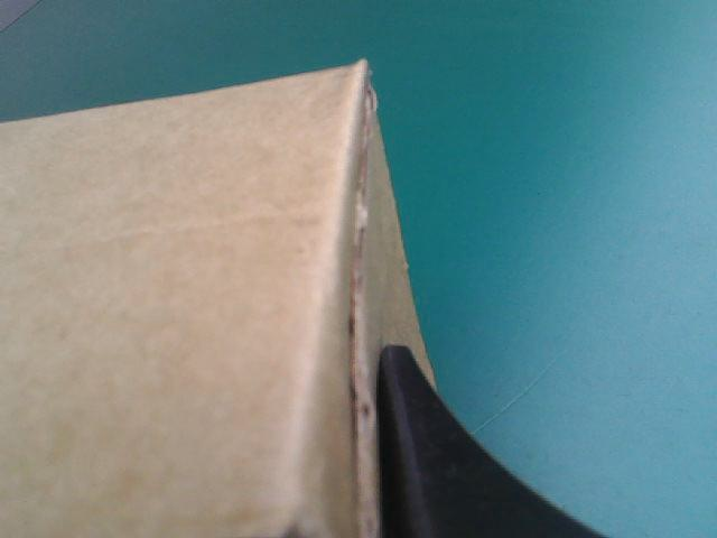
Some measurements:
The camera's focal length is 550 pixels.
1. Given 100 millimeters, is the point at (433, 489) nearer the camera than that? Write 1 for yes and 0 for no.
1
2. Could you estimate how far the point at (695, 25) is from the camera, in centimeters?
33.0 centimeters
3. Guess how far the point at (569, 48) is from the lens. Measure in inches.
14.0 inches
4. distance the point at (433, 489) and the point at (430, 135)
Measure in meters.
0.304 meters
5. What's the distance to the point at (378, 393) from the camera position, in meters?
0.100 meters
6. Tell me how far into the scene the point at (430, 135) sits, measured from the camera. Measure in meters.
0.354 meters
